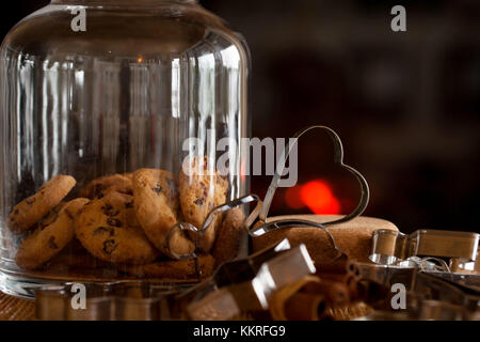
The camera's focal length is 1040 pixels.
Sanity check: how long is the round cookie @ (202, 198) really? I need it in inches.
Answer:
2.2
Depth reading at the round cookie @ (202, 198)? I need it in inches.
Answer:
24.6
